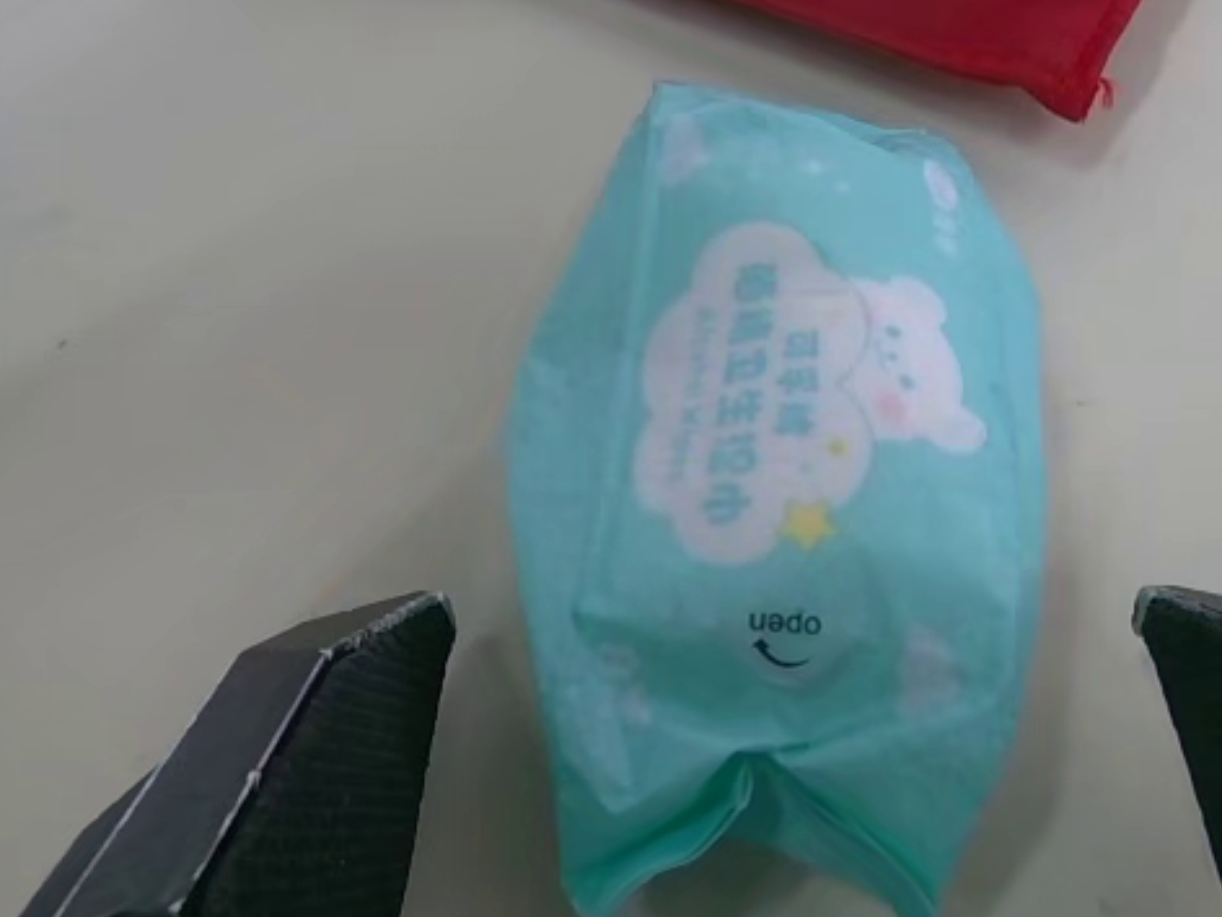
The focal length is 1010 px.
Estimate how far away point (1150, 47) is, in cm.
16.1
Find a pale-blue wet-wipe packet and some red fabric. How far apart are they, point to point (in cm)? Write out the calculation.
Pale-blue wet-wipe packet: pixel (777, 477), depth ≈ 9.2 cm
Red fabric: pixel (1031, 19), depth ≈ 15.2 cm
Difference in the image plane ≈ 8.7 cm
Depth difference = 15.2 − 9.2 = 6.0 cm
Total distance = √(difference in the image plane² + depth difference²) = √(8.7² + 6.0²) = 10.6 cm
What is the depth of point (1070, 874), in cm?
9.5
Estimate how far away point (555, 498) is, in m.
0.10
